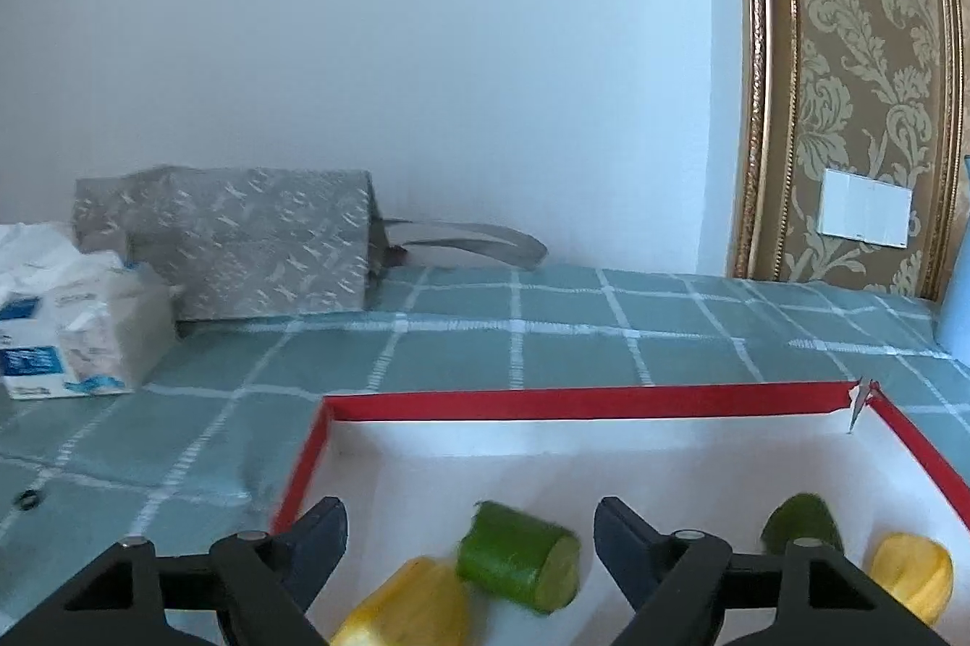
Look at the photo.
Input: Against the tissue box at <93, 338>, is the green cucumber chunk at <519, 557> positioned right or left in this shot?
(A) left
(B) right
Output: B
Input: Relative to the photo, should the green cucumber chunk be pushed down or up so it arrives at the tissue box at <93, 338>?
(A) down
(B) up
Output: B
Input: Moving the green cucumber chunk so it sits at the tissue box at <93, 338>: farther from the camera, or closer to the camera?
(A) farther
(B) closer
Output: A
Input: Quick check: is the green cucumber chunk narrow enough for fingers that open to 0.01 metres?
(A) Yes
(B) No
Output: B
